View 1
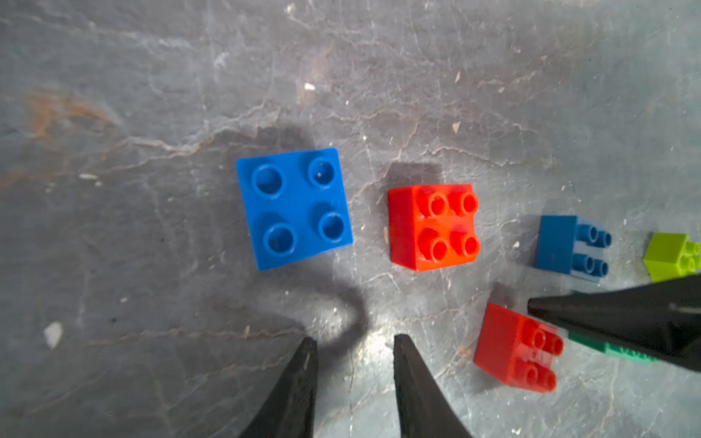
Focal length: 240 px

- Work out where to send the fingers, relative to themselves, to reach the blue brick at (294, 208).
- 18 mm left, 56 mm up, 5 mm forward
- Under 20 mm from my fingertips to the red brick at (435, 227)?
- No
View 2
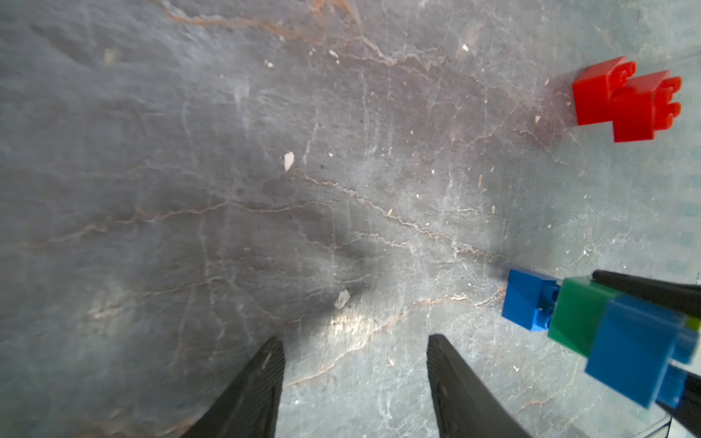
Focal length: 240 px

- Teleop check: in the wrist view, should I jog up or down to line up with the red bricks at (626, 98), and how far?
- 79 mm up
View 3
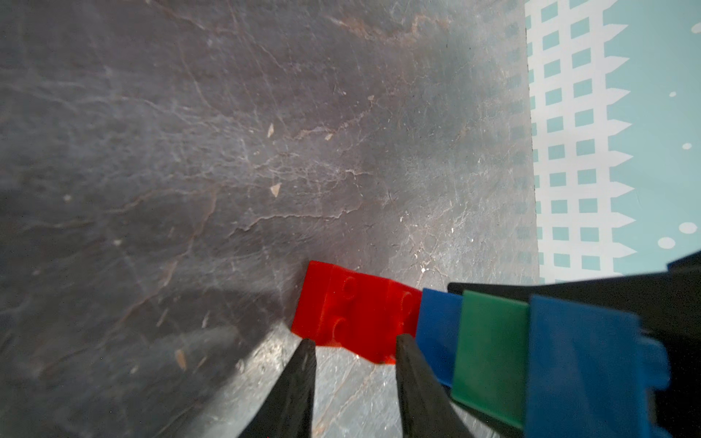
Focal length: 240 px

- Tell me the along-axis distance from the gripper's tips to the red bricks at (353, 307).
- 18 mm
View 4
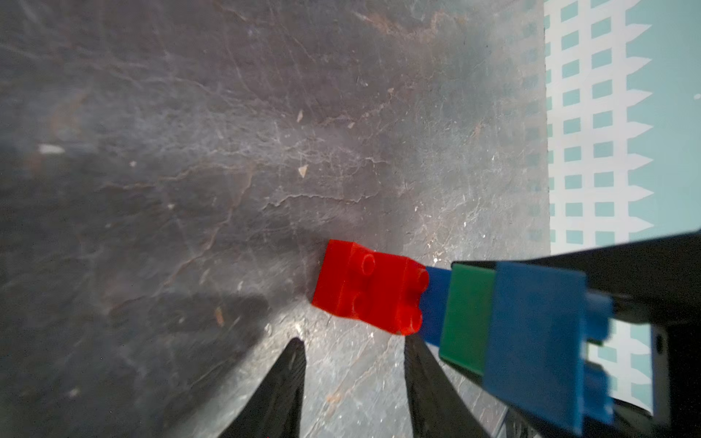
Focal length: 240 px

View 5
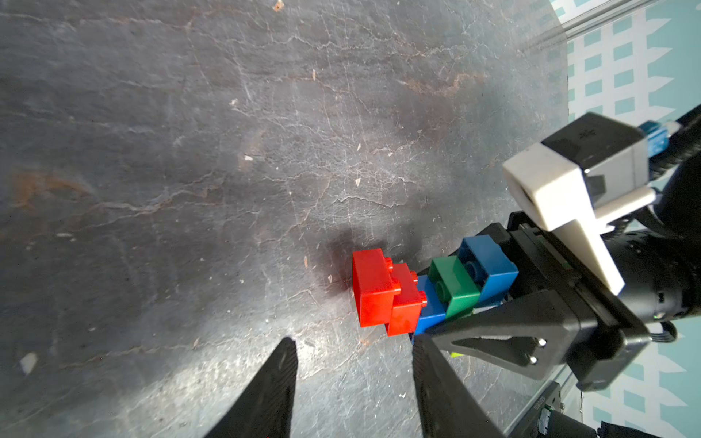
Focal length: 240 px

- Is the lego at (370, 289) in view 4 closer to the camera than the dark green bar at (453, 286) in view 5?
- Yes
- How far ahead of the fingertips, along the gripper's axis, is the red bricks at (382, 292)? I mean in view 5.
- 42 mm
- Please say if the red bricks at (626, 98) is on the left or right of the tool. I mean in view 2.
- Right
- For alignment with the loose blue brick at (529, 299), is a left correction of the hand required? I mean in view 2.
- No
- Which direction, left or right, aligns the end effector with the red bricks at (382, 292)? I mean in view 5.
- Right
